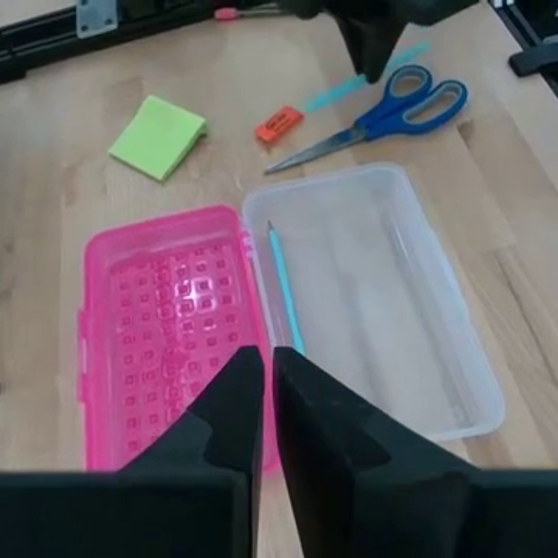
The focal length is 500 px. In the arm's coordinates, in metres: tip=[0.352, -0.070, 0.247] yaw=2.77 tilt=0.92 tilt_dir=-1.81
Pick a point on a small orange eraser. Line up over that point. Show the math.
Small orange eraser: pixel (278, 124)
Spot straight below the gripper: (308, 517)
Gap right in the image: about 0.004 m
Gap up in the image: about 0.341 m
Image right, in the arm's axes = (cos(yaw), sin(yaw)) = (cos(2.77), sin(2.77)) = (-0.932, 0.363)
Image up, in the arm's axes = (-sin(yaw), cos(yaw)) = (-0.363, -0.932)
Move = gap right * image right + gap up * image up = 0.004 * (-0.932, 0.363) + 0.341 * (-0.363, -0.932) = (-0.128, -0.316) m
New position = tip + move = (0.352, -0.070) + (-0.128, -0.316) = (0.224, -0.386) m
Distance to move = sqrt((-0.128)^2 + (-0.316)^2) = 0.341 m
Lined up already (within 0.02 m)? 0.341 >= 0.02, so no
